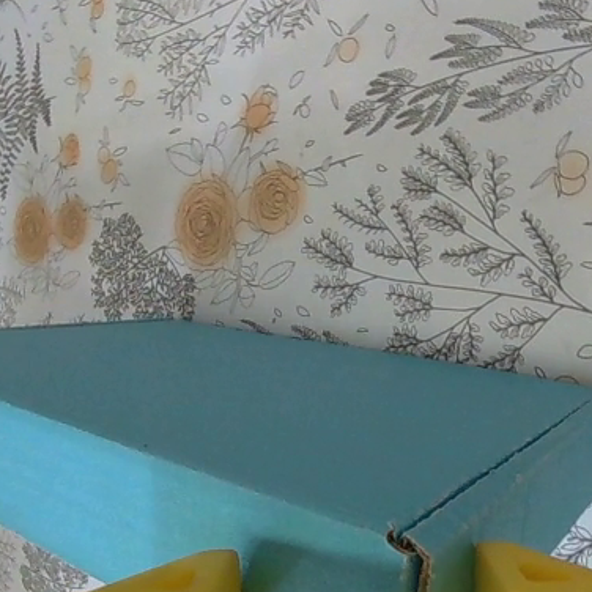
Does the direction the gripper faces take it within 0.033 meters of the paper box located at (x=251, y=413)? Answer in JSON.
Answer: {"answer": true}
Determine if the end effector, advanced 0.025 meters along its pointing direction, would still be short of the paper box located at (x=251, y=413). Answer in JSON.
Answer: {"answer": true}
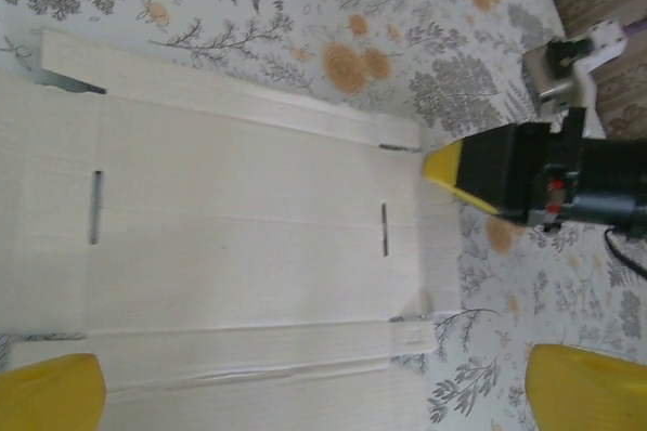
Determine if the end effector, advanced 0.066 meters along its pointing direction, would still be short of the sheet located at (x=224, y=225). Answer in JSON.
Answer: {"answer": true}
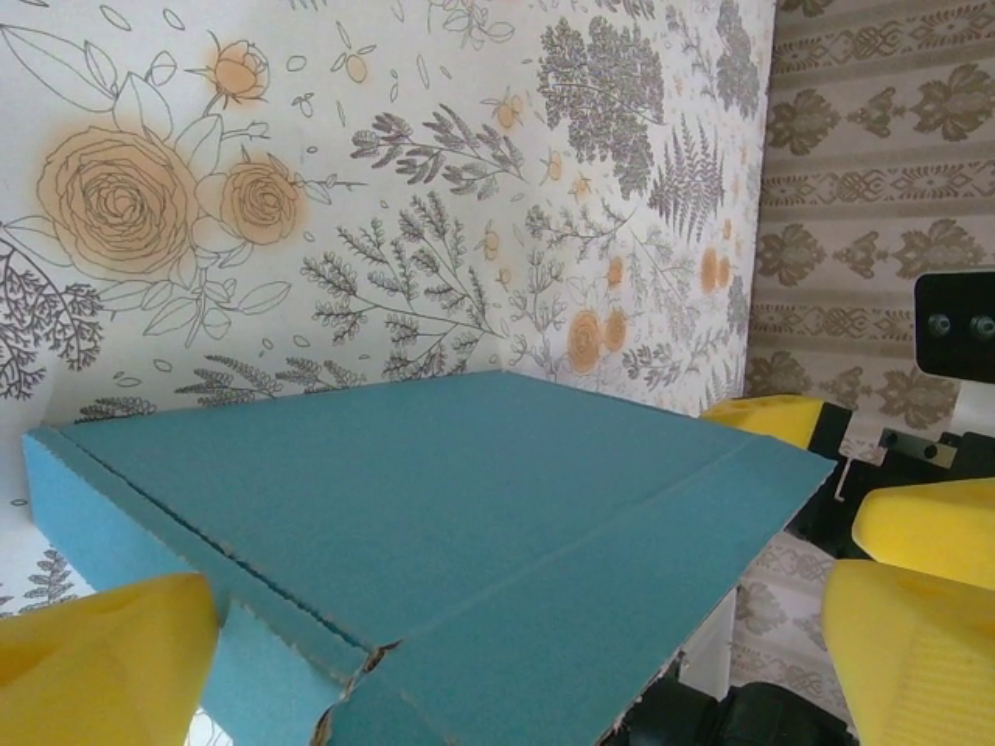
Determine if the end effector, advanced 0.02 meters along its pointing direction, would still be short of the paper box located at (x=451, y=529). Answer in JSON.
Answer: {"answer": true}
